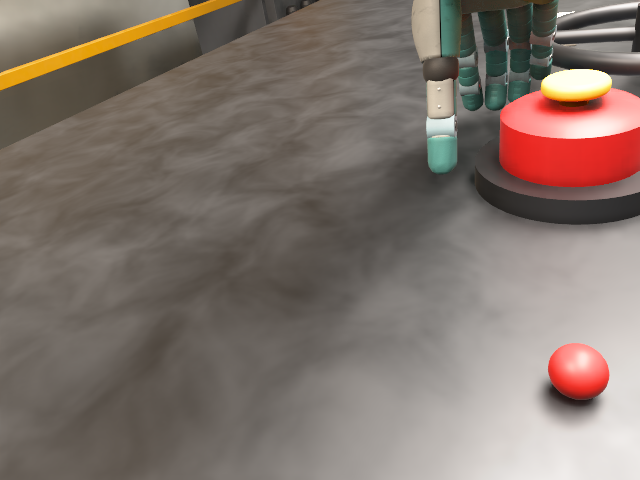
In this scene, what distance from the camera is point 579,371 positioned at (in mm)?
181

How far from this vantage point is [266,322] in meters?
0.26

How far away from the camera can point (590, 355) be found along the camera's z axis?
7.20 inches

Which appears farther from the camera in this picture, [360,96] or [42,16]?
[42,16]

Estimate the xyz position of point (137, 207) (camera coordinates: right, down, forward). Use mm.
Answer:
(-138, -25, 395)

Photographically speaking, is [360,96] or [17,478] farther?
[360,96]

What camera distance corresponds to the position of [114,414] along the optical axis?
0.22 metres

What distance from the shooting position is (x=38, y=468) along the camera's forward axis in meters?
0.20

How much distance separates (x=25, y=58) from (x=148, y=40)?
655 millimetres

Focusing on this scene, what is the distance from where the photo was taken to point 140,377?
0.780 feet

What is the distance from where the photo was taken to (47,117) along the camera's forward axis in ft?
6.83

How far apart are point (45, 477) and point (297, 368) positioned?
10.5cm

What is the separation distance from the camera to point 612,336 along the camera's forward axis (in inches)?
8.39

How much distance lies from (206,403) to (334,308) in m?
0.07

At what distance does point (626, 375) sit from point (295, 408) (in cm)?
12.6

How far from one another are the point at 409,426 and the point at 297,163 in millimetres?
264

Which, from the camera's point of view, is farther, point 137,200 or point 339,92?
point 339,92

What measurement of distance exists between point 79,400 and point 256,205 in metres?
0.18

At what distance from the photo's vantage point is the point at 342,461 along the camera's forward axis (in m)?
0.18

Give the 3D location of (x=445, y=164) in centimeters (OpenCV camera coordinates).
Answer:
(7.8, -4.7, 32.7)

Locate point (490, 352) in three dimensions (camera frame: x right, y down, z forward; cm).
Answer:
(7.0, 4.6, 21.6)

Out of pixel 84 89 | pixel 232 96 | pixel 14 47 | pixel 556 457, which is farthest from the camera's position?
pixel 84 89

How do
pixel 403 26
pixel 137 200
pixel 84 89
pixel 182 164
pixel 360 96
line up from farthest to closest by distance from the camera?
pixel 84 89
pixel 403 26
pixel 360 96
pixel 182 164
pixel 137 200
